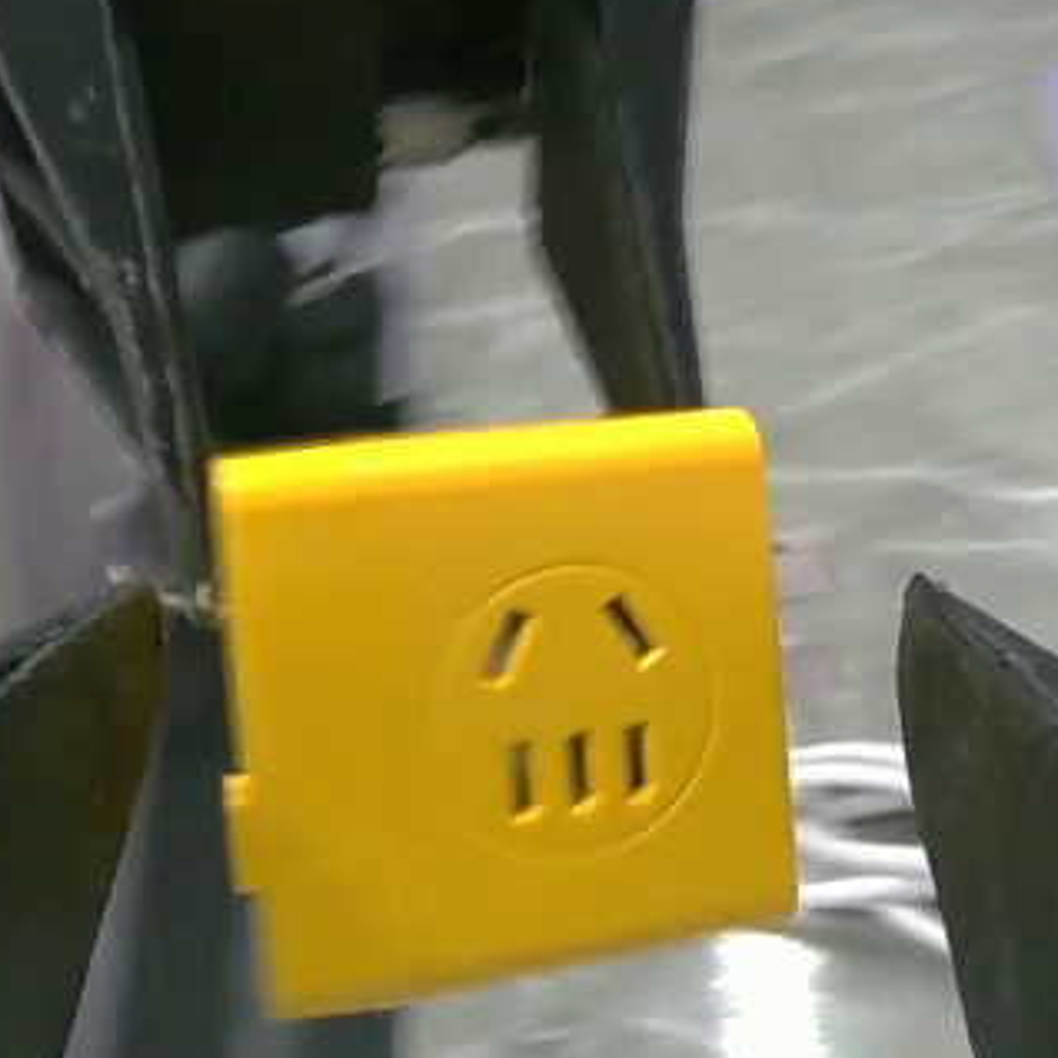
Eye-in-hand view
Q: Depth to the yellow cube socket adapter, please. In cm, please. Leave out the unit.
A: 13.6
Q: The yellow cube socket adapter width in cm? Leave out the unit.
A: 5.7
